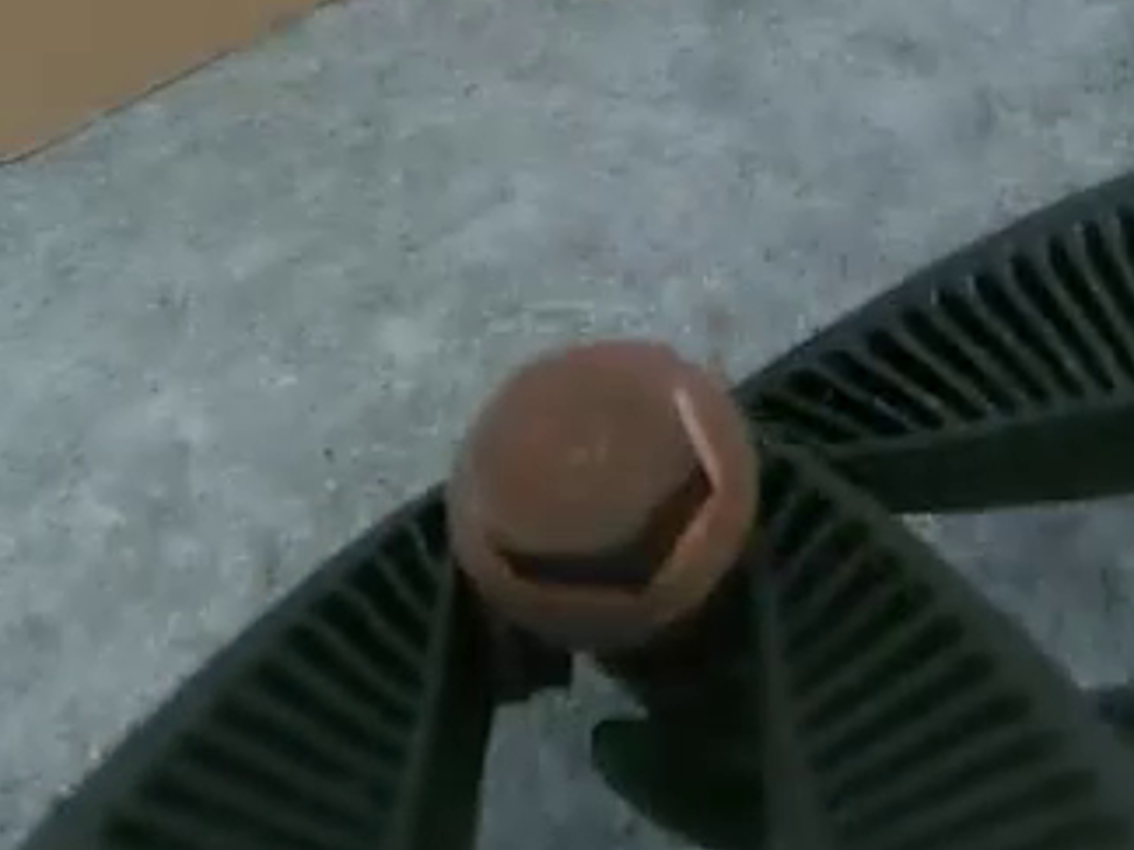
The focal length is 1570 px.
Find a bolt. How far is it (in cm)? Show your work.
Pixel: (600, 473)
Endpoints: (603, 341), (603, 655)
Span in the image = 655 - 341 = 314 px
Actual span ≈ 2.3 cm
Distance from the camera = focal length * actual span / span in the image = 1570 * 2.3 / 314 = 11.5 cm
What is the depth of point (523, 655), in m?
0.12
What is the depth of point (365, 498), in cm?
27.3
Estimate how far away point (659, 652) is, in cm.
11.8
